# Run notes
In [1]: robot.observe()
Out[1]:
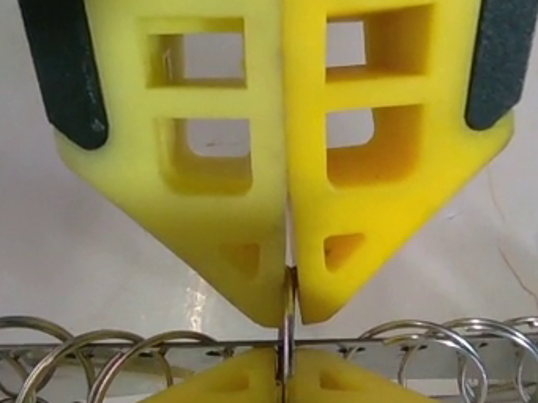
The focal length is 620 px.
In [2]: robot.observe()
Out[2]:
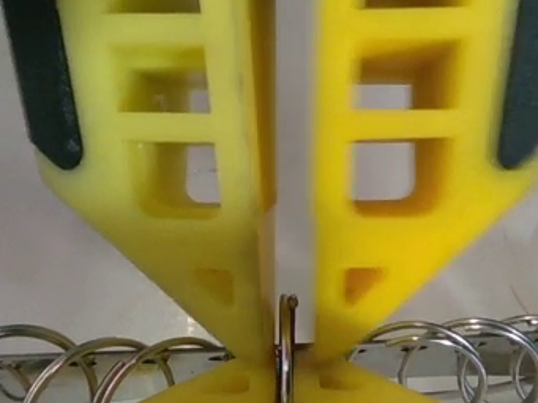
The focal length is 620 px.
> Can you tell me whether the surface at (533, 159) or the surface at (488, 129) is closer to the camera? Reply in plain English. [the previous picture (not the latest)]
For the surface at (533, 159) versus the surface at (488, 129), closer to the camera is the surface at (488, 129).
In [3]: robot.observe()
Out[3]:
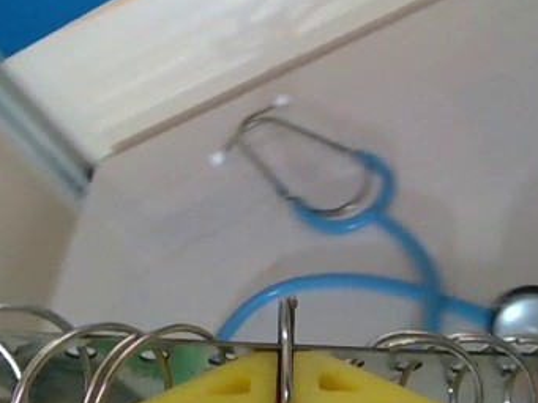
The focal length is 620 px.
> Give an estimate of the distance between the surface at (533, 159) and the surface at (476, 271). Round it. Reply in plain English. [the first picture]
The surface at (476, 271) lies at a distance from the surface at (533, 159) of about 4 cm.
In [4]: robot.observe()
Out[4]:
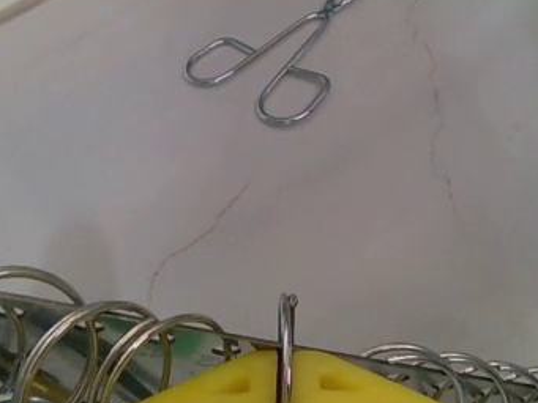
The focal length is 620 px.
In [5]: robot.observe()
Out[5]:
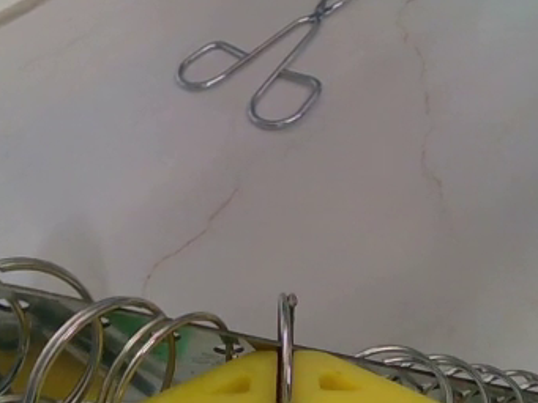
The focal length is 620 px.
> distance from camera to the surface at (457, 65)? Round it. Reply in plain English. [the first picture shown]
Seen from the camera, the surface at (457, 65) lies at a depth of 6 cm.
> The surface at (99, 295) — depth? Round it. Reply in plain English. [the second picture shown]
The distance between the lens and the surface at (99, 295) is 24 cm.
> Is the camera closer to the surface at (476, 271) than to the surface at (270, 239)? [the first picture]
No.
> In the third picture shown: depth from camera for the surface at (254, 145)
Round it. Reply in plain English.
The surface at (254, 145) is at a depth of 51 cm.
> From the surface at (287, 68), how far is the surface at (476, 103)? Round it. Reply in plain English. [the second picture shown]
Straight-line distance, the surface at (287, 68) to the surface at (476, 103): 21 cm.
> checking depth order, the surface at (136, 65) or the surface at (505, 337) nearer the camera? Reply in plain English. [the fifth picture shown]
Between the surface at (136, 65) and the surface at (505, 337), the one more in the foreground is the surface at (505, 337).
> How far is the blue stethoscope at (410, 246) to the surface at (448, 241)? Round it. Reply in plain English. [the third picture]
The distance from the blue stethoscope at (410, 246) to the surface at (448, 241) is 2 cm.
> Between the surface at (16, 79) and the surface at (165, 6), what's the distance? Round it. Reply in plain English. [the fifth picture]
Going straight from the surface at (16, 79) to the surface at (165, 6) covers 12 cm.
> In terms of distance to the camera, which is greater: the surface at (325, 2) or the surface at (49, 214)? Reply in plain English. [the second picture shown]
Checking the surface at (325, 2) against the surface at (49, 214), the farther from the camera turns out to be the surface at (49, 214).
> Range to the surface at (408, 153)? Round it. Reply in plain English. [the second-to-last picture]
In camera coordinates, the surface at (408, 153) has a depth of 34 cm.
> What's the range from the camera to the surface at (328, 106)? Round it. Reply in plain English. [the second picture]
The camera sees the surface at (328, 106) at a depth of 6 cm.
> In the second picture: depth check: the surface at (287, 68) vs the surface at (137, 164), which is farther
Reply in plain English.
Between the surface at (137, 164) and the surface at (287, 68), the one that lies farther from the camera is the surface at (287, 68).
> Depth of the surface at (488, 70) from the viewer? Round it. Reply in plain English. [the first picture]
The distance between the lens and the surface at (488, 70) is 6 cm.
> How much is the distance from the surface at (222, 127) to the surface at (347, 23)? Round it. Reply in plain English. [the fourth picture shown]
distance from the surface at (222, 127) to the surface at (347, 23) is roughly 12 cm
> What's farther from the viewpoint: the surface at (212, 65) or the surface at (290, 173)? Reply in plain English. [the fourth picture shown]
Of the surface at (212, 65) and the surface at (290, 173), the one with the larger depth is the surface at (212, 65).
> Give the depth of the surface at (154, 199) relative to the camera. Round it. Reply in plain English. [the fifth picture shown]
Relative to the camera, the surface at (154, 199) sits at a depth of 35 cm.
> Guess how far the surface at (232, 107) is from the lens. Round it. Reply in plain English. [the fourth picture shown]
From where the picture was taken, the surface at (232, 107) is about 38 cm away.
